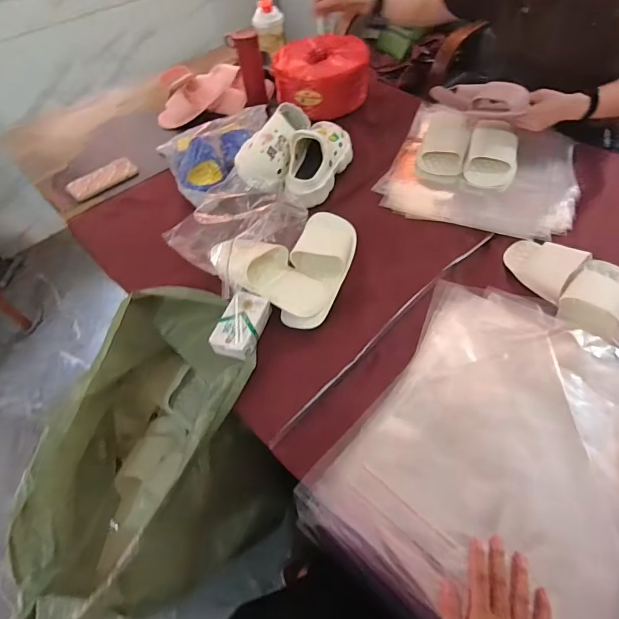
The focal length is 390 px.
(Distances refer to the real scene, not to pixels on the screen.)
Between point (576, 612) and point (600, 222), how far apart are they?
734mm

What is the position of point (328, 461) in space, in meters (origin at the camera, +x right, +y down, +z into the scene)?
(0.027, 0.204, 0.559)

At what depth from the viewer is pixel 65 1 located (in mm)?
1313

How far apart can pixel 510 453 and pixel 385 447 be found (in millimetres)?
162

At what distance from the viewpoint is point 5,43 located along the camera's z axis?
1.261 meters

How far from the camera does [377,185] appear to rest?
33.61 inches

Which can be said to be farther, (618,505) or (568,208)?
(568,208)

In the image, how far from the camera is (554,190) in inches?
30.93

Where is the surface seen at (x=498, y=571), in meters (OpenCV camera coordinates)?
(0.212, 0.290, 0.461)

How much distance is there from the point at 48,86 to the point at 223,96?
2.609ft

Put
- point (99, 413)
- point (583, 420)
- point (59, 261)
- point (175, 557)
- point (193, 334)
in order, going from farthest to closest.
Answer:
1. point (59, 261)
2. point (99, 413)
3. point (193, 334)
4. point (175, 557)
5. point (583, 420)

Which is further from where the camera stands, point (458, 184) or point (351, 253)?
point (458, 184)

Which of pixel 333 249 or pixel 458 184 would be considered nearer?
pixel 333 249

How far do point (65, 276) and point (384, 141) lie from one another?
1372 millimetres

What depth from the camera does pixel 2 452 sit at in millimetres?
1225

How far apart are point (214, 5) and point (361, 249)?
1.534m

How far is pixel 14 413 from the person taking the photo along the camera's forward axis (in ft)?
4.171

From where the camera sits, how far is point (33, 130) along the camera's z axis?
1.123 meters

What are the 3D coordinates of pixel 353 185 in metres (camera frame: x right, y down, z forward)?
(0.102, -0.289, 0.878)

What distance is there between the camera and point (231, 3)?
5.280 feet

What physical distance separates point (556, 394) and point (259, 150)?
2.253 ft

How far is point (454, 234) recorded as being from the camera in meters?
0.759

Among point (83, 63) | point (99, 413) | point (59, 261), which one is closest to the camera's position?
point (99, 413)
